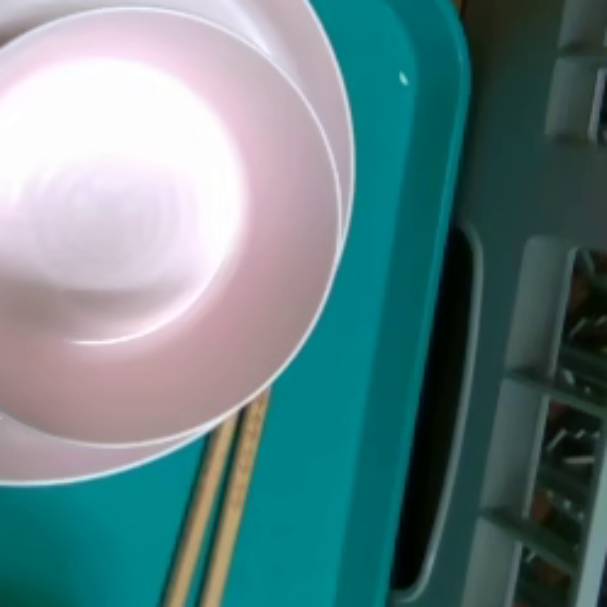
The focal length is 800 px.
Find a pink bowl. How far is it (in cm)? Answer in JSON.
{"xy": [123, 225], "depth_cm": 25.4}
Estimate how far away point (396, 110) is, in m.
0.309
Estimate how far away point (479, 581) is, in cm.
29.0
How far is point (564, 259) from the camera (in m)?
0.277
